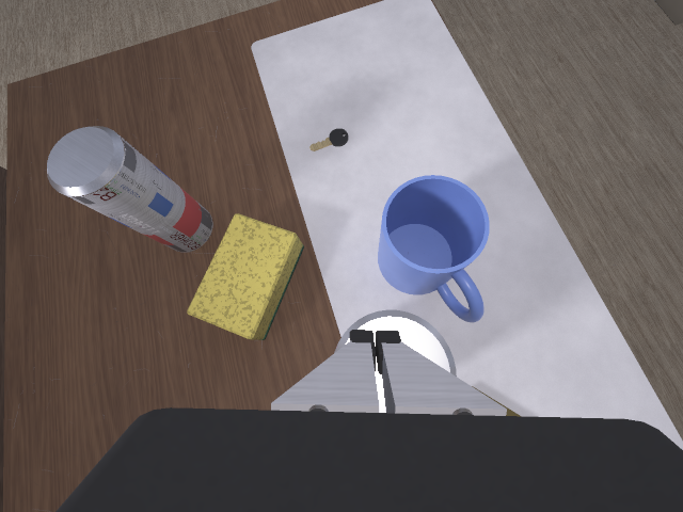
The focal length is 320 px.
distance from camera to the mug at <433, 240>? Use a full sentence. Looking through the camera, the mug at <433, 240> is about 30.4 centimetres away.
How far is the can at <127, 188> to the mug at <433, 240>? Use a full sentence. As the crow flies, the can at <127, 188> to the mug at <433, 240> is 25.3 centimetres.
which of the key at <333, 140> and the sponge at <248, 277> does the camera see from farther away
Use a full sentence. When the key at <333, 140> and the sponge at <248, 277> are compared by camera distance, the farther is the key.
